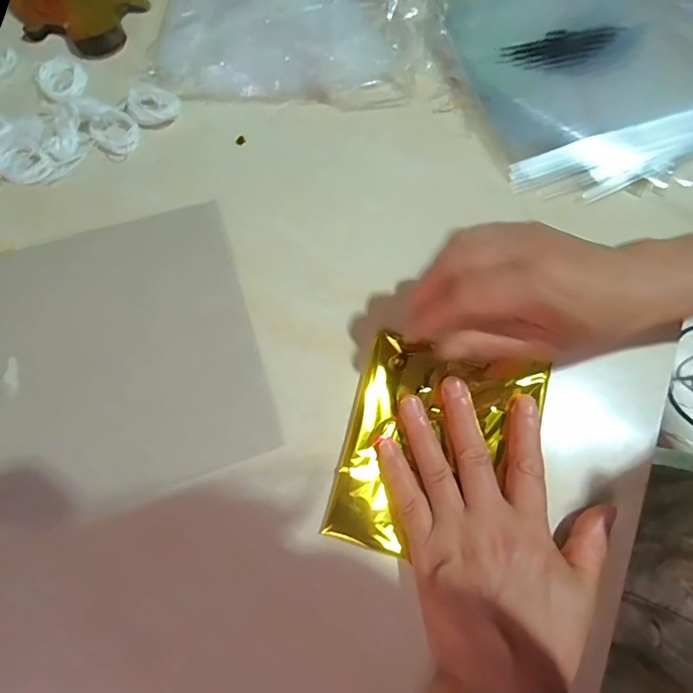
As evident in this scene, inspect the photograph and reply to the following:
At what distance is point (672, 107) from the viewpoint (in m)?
0.351

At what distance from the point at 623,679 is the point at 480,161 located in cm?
35.7

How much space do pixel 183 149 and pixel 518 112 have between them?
27.8 centimetres

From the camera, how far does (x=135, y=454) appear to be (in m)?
0.264

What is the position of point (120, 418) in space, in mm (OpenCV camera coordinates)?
(-144, 46, 272)

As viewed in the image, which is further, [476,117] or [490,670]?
[476,117]

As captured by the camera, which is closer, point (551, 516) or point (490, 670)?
point (490, 670)

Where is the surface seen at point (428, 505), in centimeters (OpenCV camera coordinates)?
(4.7, 9.2, 24.2)

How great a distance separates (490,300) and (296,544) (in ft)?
0.579

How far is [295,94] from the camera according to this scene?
1.170 feet

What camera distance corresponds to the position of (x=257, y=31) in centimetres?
34.1

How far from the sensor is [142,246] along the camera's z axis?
0.310 meters

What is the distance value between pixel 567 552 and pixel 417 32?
1.443 feet

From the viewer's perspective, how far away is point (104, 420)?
270 millimetres

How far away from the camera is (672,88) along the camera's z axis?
1.162 feet

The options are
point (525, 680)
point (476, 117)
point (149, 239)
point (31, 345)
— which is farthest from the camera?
point (476, 117)

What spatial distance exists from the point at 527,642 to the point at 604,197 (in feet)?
1.027

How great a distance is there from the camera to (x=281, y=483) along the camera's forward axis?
0.257 m

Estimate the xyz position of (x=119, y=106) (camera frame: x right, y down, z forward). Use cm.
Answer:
(-18.1, -19.2, 33.8)

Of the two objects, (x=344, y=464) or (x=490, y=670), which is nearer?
(x=490, y=670)

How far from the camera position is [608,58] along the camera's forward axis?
14.42 inches

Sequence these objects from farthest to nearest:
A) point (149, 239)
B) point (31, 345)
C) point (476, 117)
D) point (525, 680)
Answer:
point (476, 117)
point (149, 239)
point (31, 345)
point (525, 680)

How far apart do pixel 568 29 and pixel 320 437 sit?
420 millimetres
